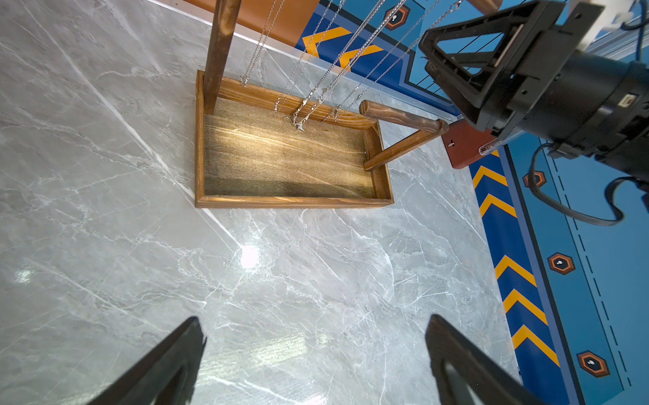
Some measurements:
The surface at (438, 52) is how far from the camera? Roughly 8.2 in from the viewpoint.
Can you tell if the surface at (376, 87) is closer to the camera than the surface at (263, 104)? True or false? False
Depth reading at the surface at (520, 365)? That's 24.5 in.
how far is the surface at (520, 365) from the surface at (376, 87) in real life Straight line: 29.6 in.
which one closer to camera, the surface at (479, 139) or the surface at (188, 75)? The surface at (188, 75) is closer to the camera.
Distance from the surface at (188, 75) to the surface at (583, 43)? That's roughly 14.8 in.
